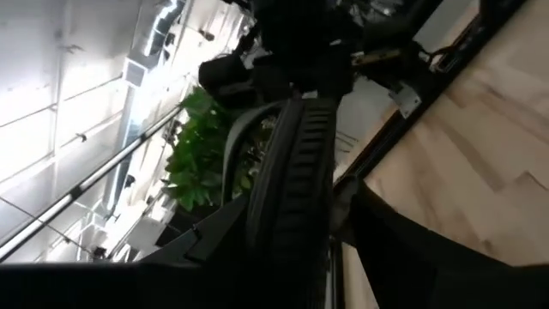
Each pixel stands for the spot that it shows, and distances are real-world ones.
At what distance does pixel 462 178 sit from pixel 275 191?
1.659ft

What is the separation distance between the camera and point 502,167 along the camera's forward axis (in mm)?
413

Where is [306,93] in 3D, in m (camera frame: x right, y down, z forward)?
(0.026, -0.056, 0.243)

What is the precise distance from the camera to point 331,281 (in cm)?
58.9

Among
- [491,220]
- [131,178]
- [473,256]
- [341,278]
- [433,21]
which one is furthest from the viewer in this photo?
[131,178]

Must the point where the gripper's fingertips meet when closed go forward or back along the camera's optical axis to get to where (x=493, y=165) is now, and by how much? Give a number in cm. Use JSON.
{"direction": "forward", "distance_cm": 32.0}

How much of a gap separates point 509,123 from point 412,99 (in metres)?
0.22

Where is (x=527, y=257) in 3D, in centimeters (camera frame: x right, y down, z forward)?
(28.9, 11.5, 31.7)

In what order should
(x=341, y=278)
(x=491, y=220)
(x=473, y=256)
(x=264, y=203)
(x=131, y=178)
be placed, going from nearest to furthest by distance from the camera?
(x=473, y=256)
(x=264, y=203)
(x=491, y=220)
(x=341, y=278)
(x=131, y=178)

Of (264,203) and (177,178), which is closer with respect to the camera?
(264,203)

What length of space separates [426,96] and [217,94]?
533mm

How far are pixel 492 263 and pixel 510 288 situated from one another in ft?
0.06

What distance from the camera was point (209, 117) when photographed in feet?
1.43

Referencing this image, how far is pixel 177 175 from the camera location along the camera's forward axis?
44.1 centimetres

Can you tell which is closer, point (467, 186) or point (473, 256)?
point (473, 256)

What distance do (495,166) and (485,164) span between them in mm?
19

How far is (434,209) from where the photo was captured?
1.631 ft

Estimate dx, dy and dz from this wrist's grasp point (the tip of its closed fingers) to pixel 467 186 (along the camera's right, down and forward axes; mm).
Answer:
(304, 30, 346)

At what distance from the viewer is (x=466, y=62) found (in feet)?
1.96

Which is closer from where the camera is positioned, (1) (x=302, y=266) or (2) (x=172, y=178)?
(1) (x=302, y=266)

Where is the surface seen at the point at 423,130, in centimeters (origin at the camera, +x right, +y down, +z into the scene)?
(34.2, -6.1, 64.7)

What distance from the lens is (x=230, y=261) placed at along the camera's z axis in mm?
72

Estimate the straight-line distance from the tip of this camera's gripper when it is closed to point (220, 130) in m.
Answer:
0.35

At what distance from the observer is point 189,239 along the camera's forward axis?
69 millimetres

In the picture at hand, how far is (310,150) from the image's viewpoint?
90 mm

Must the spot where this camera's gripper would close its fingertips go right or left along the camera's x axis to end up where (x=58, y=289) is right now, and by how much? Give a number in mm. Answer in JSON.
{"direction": "left", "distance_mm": 39}

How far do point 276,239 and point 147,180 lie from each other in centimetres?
505.5
